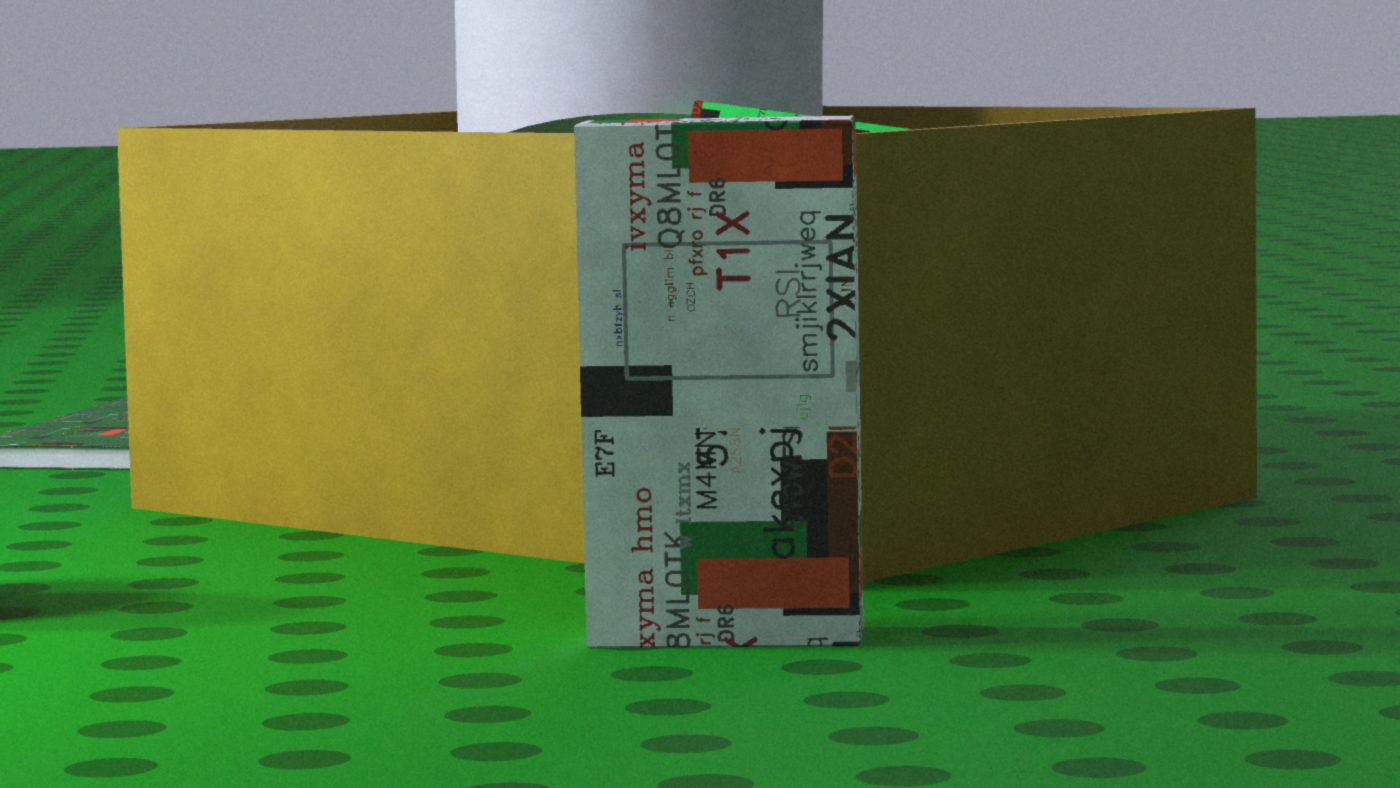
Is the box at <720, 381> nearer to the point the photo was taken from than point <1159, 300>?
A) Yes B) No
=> A
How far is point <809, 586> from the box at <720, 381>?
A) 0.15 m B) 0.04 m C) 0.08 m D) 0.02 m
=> C
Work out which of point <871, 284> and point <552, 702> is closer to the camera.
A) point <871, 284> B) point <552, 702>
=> B
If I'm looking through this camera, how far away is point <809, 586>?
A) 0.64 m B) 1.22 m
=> B
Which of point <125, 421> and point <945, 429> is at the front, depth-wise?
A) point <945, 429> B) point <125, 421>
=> A
